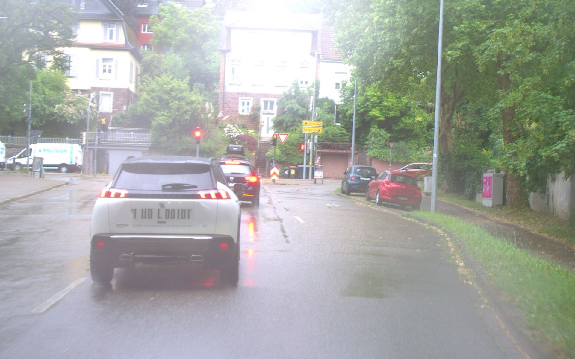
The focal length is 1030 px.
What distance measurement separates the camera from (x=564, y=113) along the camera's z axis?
2838cm

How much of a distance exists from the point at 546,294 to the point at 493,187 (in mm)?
39252

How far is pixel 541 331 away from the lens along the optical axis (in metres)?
8.69

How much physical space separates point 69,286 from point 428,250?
8.45m

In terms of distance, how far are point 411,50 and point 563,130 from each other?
26.9 ft

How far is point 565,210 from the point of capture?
3978 centimetres

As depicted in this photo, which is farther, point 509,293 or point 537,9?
point 537,9

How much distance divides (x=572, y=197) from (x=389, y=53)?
353 inches

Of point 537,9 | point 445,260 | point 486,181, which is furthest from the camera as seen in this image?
point 486,181

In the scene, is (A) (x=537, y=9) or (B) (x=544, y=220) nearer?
(A) (x=537, y=9)

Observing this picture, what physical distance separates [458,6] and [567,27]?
447cm

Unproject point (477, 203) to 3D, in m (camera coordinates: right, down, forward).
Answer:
(8.94, 1.29, 47.68)

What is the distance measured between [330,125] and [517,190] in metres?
32.9

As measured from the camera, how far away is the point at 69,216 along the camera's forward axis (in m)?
11.3

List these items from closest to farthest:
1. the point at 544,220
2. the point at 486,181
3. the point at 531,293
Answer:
the point at 531,293
the point at 544,220
the point at 486,181

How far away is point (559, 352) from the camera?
766cm

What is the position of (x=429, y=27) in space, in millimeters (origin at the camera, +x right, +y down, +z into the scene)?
(5424, -5562, 38731)

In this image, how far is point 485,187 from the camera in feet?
177

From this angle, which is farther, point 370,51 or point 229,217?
point 370,51

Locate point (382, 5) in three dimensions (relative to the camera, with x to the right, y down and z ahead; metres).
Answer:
(3.82, -6.65, 40.32)

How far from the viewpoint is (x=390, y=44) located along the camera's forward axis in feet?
125

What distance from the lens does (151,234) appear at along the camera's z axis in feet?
37.4

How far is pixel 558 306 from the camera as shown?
936 centimetres
